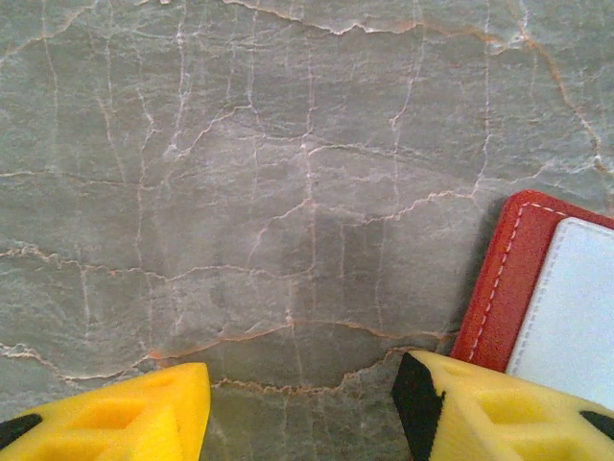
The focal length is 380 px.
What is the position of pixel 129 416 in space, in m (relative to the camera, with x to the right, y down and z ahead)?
(-0.033, 0.035, 0.071)

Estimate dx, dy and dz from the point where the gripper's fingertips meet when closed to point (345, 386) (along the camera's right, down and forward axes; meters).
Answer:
(0.010, 0.004, 0.000)

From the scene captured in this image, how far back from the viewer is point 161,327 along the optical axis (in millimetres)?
99

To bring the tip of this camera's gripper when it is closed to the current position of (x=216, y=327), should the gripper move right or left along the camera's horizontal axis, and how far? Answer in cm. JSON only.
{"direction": "left", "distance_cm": 2.3}

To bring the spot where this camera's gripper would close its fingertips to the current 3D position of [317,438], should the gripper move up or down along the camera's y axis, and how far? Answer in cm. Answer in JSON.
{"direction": "down", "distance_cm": 1.7}

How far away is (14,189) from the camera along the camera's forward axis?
0.10m

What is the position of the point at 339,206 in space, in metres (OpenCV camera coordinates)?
(0.009, -0.006, 0.097)

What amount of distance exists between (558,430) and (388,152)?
0.07 m

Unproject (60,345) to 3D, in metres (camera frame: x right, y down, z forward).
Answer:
(-0.065, 0.031, 0.101)

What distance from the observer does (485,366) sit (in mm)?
89

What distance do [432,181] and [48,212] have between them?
10.4 centimetres

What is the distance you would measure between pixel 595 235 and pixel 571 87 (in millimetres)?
38

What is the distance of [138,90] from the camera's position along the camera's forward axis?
103mm

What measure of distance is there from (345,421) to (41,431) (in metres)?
0.06

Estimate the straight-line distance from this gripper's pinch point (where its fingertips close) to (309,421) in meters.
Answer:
0.01

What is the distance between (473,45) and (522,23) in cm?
1.3

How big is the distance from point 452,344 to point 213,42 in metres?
0.10

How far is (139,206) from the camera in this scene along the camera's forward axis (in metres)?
0.10

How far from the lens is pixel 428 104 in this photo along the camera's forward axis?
9.7cm

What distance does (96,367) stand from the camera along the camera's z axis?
99 mm

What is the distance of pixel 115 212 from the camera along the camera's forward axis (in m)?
0.10

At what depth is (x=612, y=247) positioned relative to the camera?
3.39 inches
